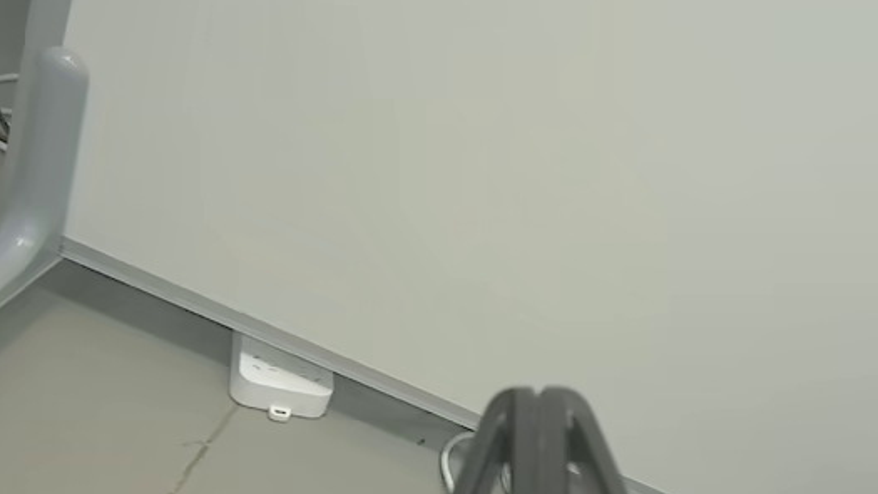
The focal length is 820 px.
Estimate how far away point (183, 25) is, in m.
0.616
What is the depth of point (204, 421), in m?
0.741
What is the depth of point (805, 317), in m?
0.722
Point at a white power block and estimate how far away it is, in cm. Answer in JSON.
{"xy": [281, 385], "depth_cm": 78.0}
